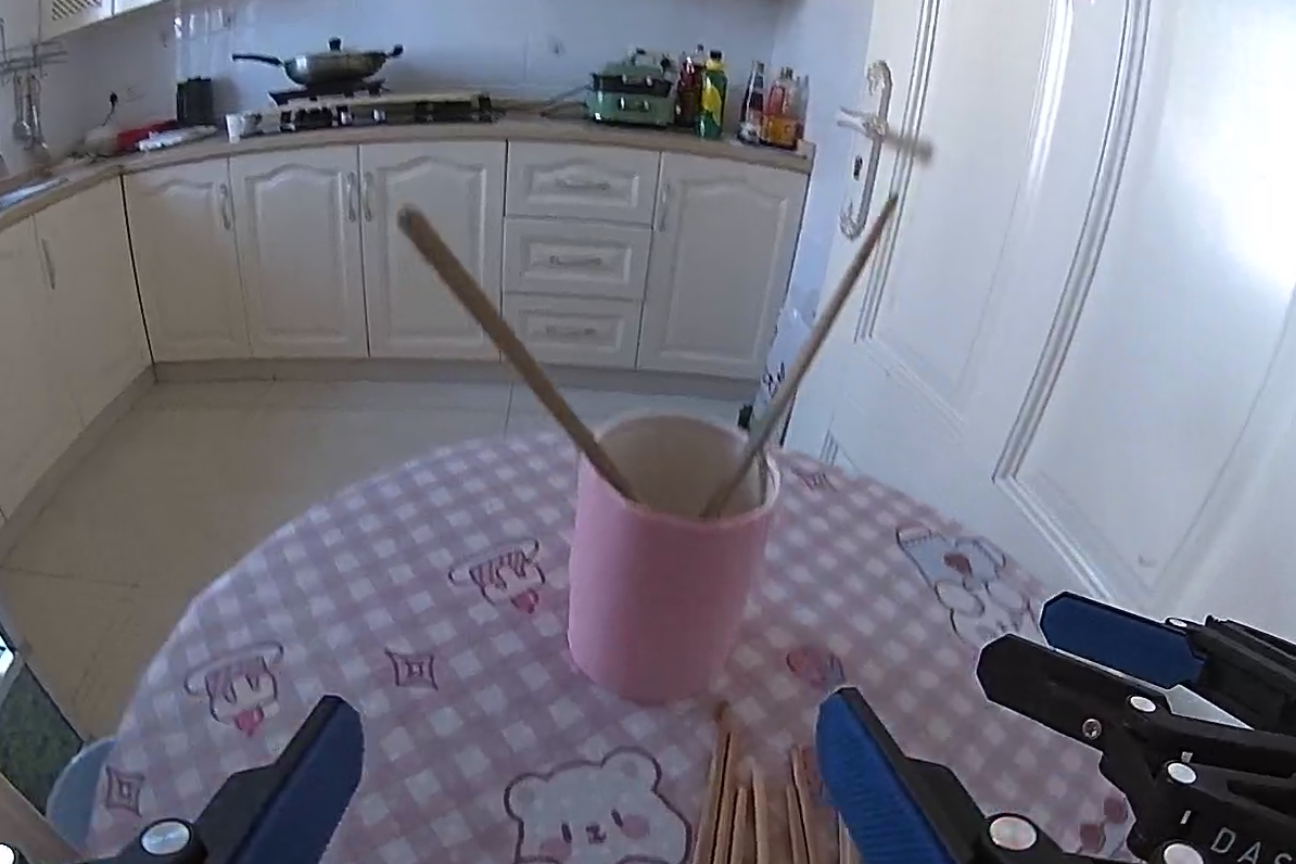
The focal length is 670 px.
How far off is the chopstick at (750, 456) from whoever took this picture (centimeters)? Roughly 26.7 centimeters from the viewpoint.
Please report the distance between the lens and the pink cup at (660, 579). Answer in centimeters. Maybe 25.2 centimeters.
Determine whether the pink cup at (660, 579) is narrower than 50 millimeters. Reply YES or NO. NO
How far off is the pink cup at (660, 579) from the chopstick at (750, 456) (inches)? Just about 2.5 inches.
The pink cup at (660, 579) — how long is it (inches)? around 5.1 inches
